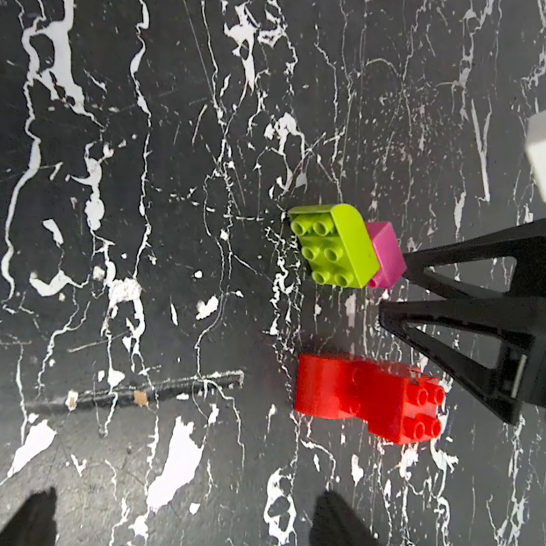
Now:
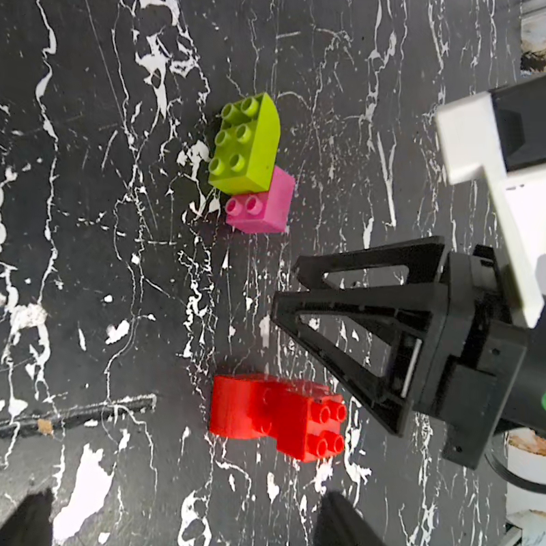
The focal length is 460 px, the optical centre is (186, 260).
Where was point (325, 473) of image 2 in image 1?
[411, 458]
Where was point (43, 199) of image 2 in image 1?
[137, 175]
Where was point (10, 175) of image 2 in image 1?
[107, 152]
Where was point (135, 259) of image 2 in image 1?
[224, 235]
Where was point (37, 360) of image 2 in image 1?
[133, 333]
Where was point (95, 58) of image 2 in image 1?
[185, 31]
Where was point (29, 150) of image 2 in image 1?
[124, 127]
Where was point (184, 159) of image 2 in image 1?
[271, 132]
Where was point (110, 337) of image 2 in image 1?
[200, 313]
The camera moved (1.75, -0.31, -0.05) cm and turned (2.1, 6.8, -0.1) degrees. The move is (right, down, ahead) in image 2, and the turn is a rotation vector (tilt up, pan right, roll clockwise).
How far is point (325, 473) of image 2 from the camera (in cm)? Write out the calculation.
Same point in image 1: (411, 458)
Lens distortion: small, but non-square pixels can throw off triangulation
Depth ≈ 35.1 cm
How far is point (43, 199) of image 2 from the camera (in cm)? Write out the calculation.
Same point in image 1: (137, 175)
Lens distortion: small, but non-square pixels can throw off triangulation
Depth ≈ 20.7 cm
